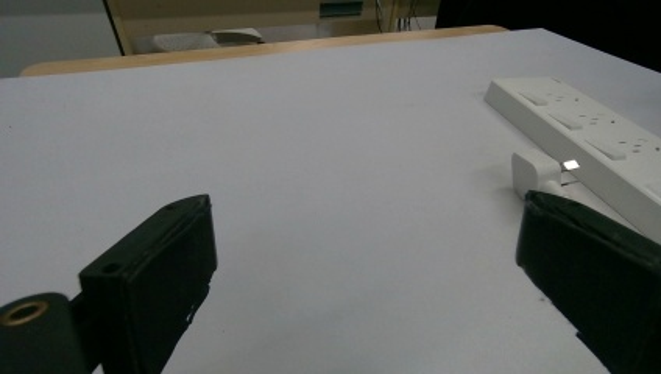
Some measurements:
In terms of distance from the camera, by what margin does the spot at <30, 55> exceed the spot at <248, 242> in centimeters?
89.7 centimeters
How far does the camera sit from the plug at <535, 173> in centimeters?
23.7 centimeters
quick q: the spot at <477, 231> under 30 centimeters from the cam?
yes
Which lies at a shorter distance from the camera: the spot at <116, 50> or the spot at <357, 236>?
the spot at <357, 236>
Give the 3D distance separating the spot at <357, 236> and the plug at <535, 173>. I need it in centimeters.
13.4 centimeters
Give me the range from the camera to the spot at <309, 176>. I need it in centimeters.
25.9 centimeters
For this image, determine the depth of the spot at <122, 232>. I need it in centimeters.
20.7 centimeters
